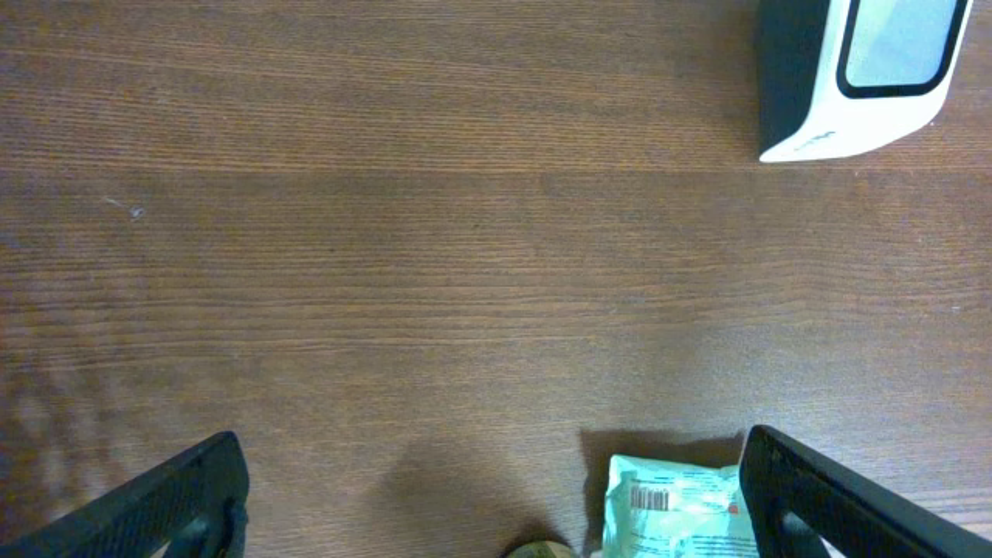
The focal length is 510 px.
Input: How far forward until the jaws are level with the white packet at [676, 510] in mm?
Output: 142
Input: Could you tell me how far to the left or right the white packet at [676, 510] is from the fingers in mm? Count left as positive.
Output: -110
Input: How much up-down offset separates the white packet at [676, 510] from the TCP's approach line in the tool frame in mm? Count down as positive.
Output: 189
